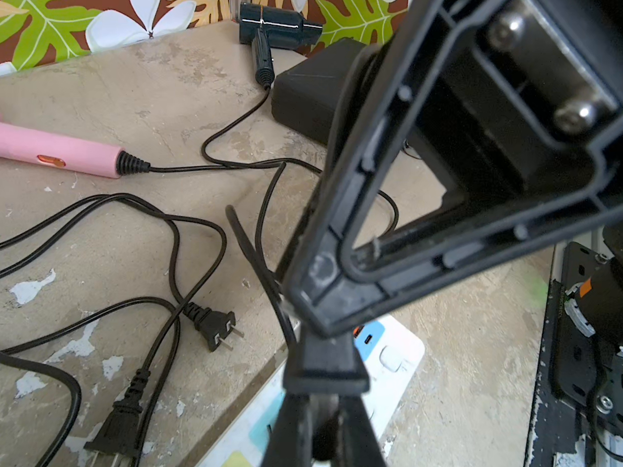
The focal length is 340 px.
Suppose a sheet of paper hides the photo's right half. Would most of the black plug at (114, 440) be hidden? no
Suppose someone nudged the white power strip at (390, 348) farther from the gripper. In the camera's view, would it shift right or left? right
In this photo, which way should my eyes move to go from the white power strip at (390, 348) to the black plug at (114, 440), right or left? left
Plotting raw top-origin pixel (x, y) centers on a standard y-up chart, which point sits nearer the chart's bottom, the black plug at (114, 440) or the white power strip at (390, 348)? the white power strip
